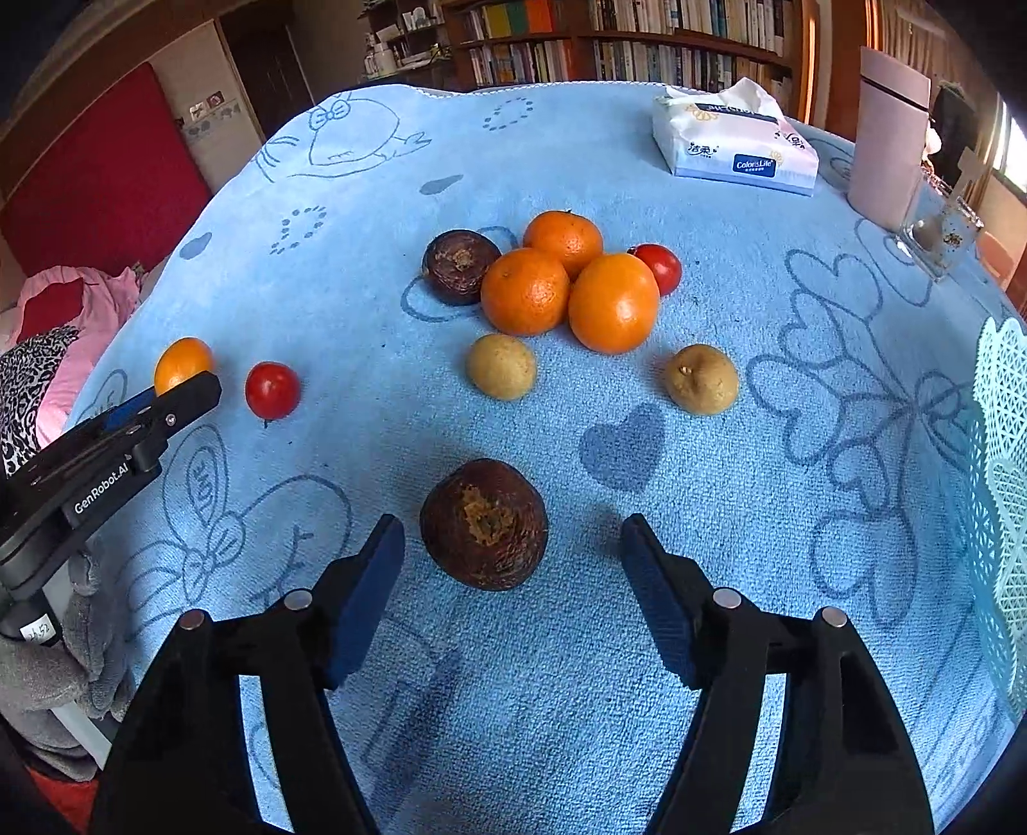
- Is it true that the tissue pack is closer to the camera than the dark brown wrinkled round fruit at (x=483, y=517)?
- No
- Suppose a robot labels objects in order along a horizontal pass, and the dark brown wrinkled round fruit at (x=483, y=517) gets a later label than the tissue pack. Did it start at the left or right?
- Right
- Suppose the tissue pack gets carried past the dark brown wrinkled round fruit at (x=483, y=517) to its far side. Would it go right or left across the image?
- Left
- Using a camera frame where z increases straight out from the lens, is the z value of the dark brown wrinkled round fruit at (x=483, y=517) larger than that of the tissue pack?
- No
